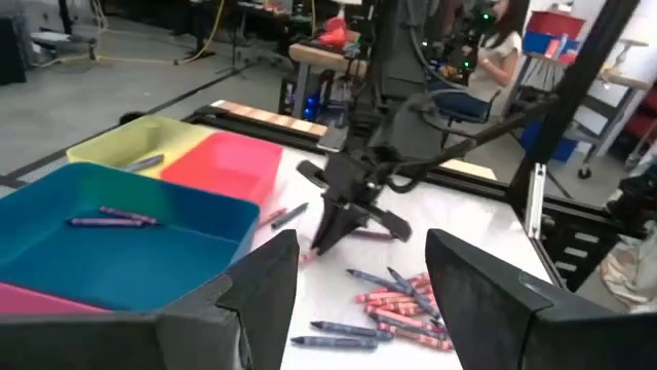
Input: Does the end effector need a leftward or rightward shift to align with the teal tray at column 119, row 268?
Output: left
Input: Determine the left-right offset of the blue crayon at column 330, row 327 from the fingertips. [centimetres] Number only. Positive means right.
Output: -1.2
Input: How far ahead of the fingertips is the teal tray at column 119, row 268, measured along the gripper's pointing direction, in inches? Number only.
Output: 9.3
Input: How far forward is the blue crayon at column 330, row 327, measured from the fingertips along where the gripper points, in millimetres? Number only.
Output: 204
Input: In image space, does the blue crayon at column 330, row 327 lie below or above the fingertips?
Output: below
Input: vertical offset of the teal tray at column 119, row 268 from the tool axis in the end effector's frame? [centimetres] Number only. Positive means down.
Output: 16.6
